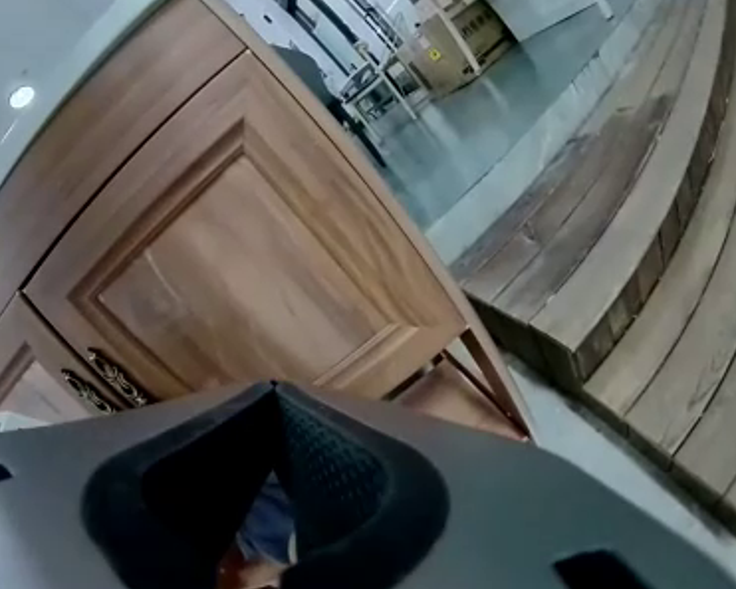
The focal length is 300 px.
1. If you measured from the camera, would the point at (112,24) or the point at (44,272) be closer?
a: the point at (44,272)
b: the point at (112,24)
b
2. Please determine how far apart the point at (44,272) and the point at (437,304) are.
a: 89.9 cm
b: 54.1 cm
c: 32.5 cm
d: 19.6 cm
c
3. please estimate depth for the point at (417,389)
a: 194.0 cm
b: 106.9 cm
c: 58.9 cm
c
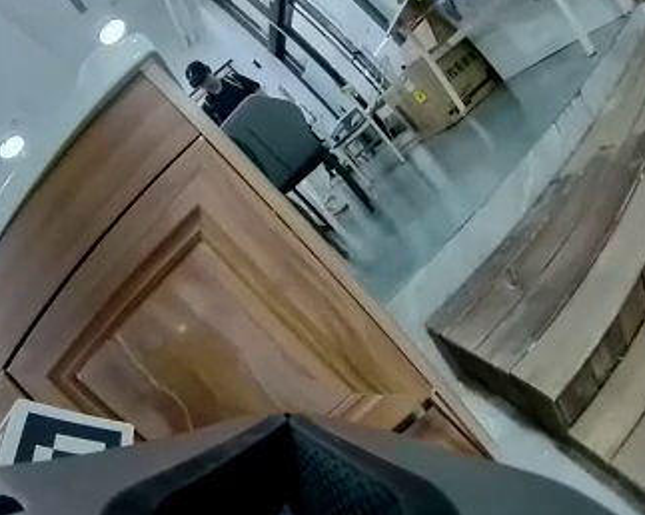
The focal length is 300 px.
4. If you measured from the camera, would the point at (554,274) or the point at (420,512) be closer?
a: the point at (554,274)
b: the point at (420,512)
b
5. Please determine how far apart the point at (92,342) and the point at (420,512) are.
a: 16.9 cm
b: 25.4 cm
b
6. please estimate depth for the point at (194,134)
a: 20.0 cm
b: 11.5 cm
a
